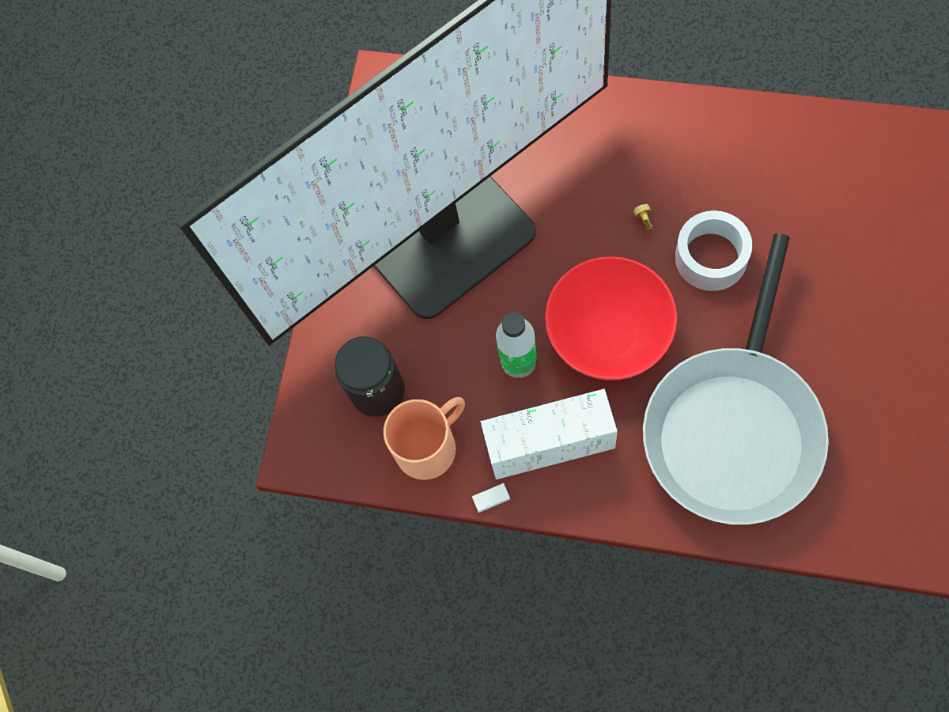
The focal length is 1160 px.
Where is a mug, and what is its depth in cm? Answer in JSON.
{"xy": [422, 437], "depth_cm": 160.2}
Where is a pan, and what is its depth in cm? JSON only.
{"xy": [738, 426], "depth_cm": 157.0}
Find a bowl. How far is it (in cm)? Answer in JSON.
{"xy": [610, 318], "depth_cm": 163.5}
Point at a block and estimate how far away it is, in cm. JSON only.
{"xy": [491, 498], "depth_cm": 155.8}
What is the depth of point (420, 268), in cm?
167.8
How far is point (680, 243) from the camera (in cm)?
161.6
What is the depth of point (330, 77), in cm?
261.5
